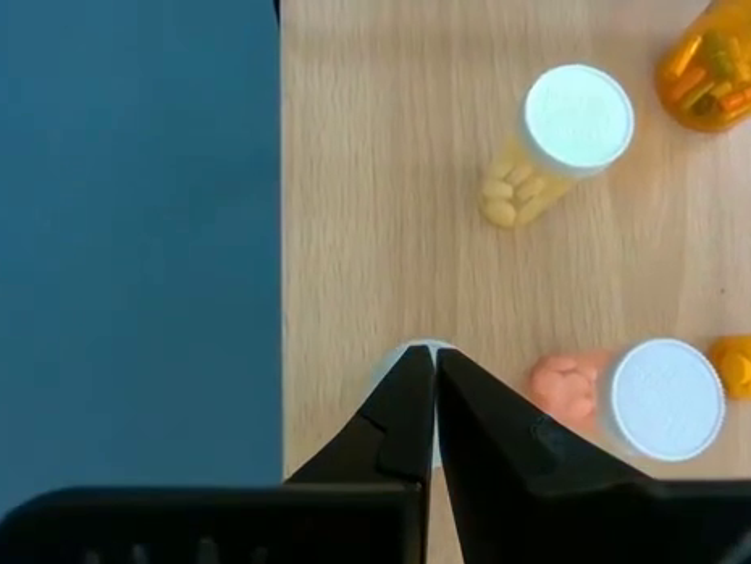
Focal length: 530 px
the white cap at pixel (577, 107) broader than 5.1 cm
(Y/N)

N

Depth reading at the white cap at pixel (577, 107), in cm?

About 12.5 cm from the camera.

